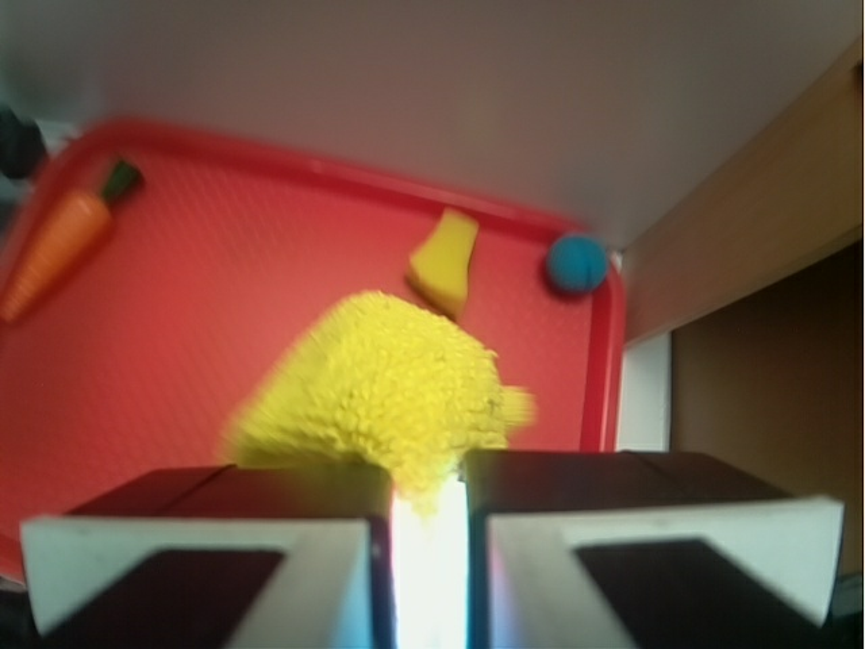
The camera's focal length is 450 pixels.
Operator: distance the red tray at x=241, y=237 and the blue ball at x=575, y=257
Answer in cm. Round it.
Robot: 23 cm
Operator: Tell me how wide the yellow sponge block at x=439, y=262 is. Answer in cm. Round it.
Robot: 4 cm
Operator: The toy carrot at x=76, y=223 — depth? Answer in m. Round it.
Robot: 0.29 m
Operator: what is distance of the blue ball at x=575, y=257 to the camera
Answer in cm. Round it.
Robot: 29 cm
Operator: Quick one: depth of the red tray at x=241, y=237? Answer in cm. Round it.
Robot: 31 cm
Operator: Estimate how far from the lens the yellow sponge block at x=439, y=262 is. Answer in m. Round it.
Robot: 0.29 m
